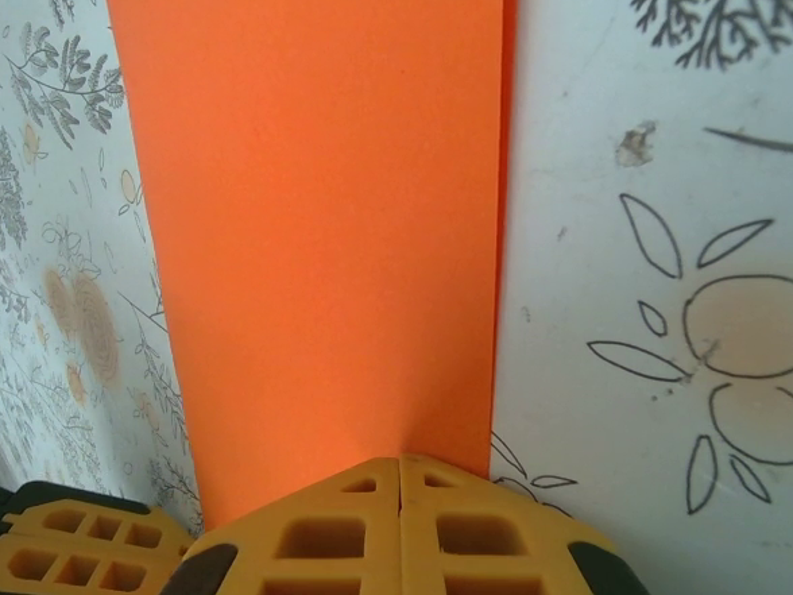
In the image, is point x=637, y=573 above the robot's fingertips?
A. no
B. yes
A

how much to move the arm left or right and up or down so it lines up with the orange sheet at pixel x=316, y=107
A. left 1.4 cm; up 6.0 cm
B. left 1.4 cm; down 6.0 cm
A

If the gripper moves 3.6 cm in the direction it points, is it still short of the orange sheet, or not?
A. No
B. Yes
A

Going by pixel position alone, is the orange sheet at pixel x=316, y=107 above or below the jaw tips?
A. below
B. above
B

